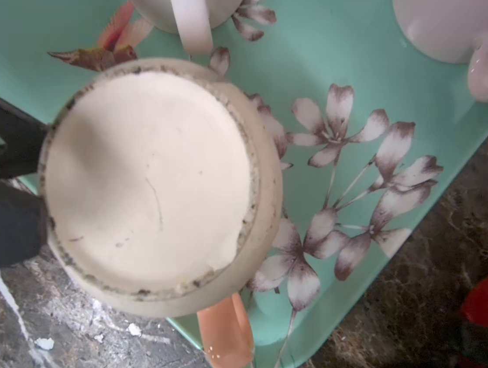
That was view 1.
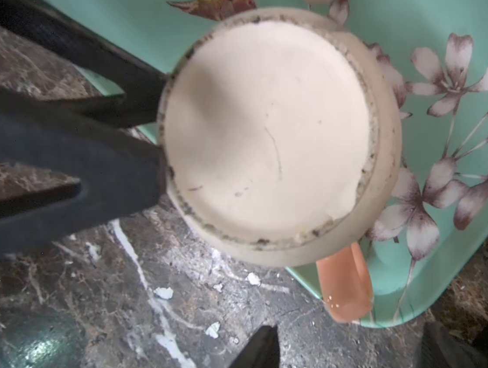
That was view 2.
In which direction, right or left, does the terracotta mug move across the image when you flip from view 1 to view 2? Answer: right
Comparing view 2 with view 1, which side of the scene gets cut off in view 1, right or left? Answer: left
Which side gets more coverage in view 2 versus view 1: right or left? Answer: left
